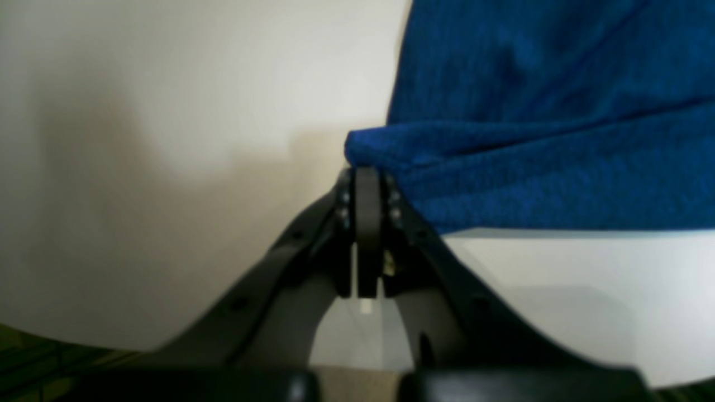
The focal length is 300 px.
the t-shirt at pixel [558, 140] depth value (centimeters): 12.0
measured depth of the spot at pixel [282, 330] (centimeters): 6.8
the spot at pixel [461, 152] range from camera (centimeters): 12.4
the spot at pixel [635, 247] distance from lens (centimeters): 11.7
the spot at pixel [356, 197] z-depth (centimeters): 10.4
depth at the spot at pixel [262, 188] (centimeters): 15.0
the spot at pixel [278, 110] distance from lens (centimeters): 14.6
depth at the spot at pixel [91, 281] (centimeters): 17.8
